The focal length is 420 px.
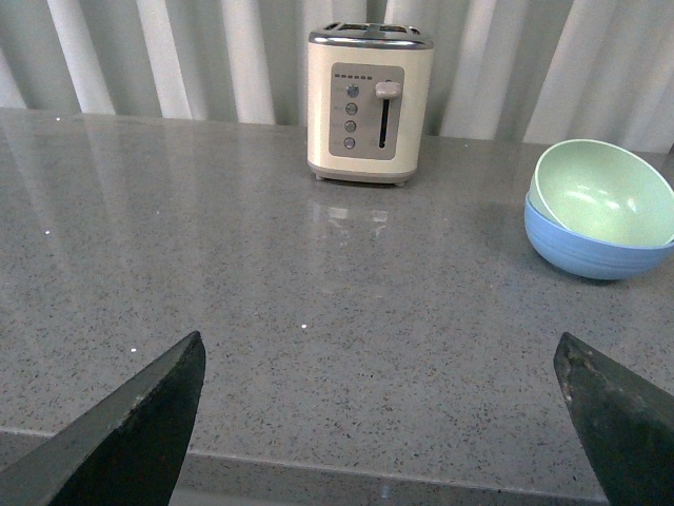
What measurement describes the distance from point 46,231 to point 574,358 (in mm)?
506

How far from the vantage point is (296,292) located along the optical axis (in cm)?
36.6

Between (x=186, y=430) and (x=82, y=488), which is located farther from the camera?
(x=186, y=430)

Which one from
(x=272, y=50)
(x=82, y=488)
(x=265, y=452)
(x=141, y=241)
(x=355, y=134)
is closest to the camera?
(x=82, y=488)

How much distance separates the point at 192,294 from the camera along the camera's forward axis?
0.358m

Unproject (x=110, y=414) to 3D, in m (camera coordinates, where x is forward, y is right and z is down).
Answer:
(0.070, -0.038, 0.026)

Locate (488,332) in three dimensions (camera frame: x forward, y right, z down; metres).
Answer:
(0.331, 0.120, 0.058)

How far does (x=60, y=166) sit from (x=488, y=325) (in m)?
0.618

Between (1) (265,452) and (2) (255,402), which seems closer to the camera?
(1) (265,452)

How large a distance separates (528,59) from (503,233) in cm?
43.4

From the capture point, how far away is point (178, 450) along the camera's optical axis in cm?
8.7

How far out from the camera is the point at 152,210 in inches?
19.37

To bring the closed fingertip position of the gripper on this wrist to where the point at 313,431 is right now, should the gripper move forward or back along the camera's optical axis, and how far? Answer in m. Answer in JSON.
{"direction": "forward", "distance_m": 0.150}

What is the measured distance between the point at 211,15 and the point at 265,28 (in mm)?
101

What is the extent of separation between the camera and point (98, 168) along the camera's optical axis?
1.976 ft

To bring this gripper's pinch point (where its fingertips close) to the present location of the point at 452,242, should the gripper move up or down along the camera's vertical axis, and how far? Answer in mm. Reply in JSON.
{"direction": "up", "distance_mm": 39}

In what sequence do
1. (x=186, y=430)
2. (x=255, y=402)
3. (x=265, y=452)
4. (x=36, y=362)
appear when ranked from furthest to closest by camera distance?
(x=36, y=362)
(x=255, y=402)
(x=265, y=452)
(x=186, y=430)

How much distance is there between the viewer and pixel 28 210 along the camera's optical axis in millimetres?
483

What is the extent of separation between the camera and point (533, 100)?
75.4 cm

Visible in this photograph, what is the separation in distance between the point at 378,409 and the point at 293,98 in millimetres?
676

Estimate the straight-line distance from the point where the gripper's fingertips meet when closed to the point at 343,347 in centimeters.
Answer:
21.4

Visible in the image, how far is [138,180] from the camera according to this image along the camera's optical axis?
0.565 meters

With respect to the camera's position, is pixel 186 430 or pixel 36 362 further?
pixel 36 362

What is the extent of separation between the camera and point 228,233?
451mm

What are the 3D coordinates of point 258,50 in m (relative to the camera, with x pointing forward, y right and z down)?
(0.742, -0.139, -0.371)

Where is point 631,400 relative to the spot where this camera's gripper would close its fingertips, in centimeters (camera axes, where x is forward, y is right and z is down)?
(-2.4, 4.6, 0.5)

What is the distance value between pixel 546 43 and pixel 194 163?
0.617m
